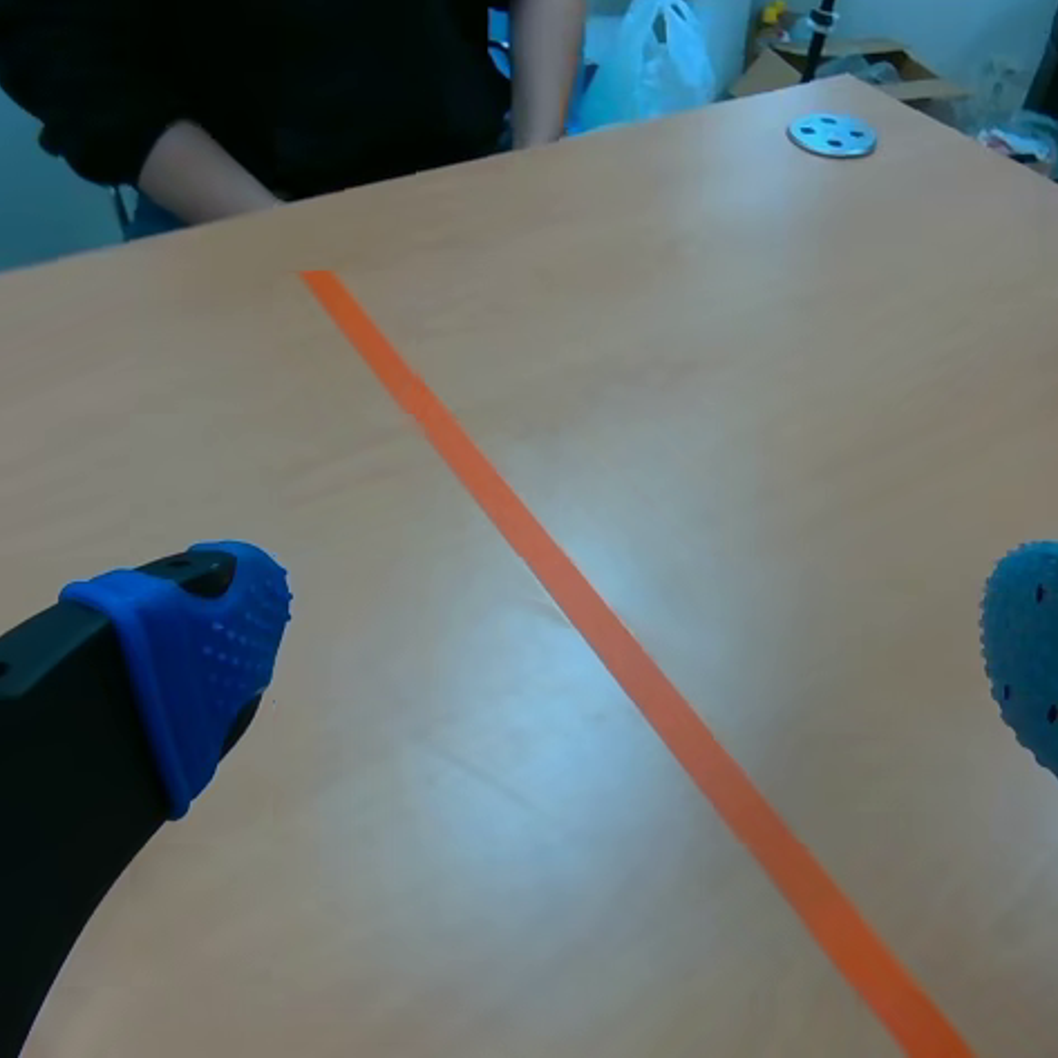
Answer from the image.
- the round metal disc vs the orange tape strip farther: The round metal disc
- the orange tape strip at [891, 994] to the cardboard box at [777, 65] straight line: 240.5 centimeters
